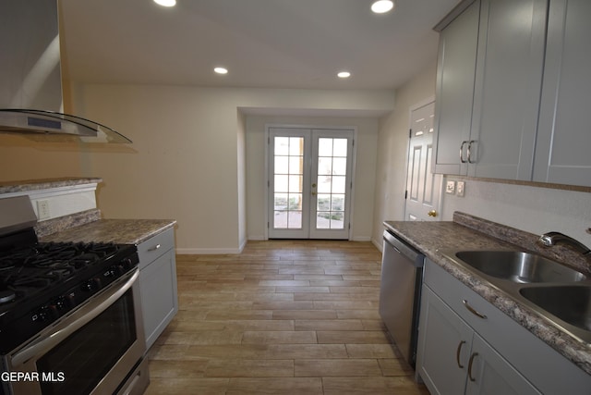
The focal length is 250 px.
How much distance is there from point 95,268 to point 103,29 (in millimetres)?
2040

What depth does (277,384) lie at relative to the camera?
1699mm

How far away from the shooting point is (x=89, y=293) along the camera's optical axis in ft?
3.89

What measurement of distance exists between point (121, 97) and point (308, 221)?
3522 mm

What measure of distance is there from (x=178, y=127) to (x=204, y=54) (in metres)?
1.49

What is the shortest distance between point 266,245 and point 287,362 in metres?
2.63

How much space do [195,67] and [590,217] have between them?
11.5 ft

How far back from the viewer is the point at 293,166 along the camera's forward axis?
4578 millimetres

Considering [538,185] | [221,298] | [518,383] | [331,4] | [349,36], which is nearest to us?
[518,383]

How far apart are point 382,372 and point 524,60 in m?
2.06

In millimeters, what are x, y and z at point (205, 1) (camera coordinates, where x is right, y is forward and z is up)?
(-613, 1721, 1334)

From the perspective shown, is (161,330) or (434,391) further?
(161,330)

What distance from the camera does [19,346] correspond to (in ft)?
2.89

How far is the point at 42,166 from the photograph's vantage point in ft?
12.0

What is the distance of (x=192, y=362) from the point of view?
1.88 meters

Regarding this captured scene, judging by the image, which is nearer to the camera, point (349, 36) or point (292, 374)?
point (292, 374)

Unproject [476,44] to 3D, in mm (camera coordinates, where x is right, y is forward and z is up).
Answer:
(1136, 1589, 958)

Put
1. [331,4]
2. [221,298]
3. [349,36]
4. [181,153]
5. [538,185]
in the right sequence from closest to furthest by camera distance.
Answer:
1. [538,185]
2. [331,4]
3. [349,36]
4. [221,298]
5. [181,153]

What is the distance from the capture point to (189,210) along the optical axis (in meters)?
3.93

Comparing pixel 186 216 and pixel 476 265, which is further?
pixel 186 216

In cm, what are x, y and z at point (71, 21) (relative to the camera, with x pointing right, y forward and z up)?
(-176, 198, 138)

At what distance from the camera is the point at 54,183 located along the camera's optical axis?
1802 millimetres

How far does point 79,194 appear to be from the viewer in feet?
6.78
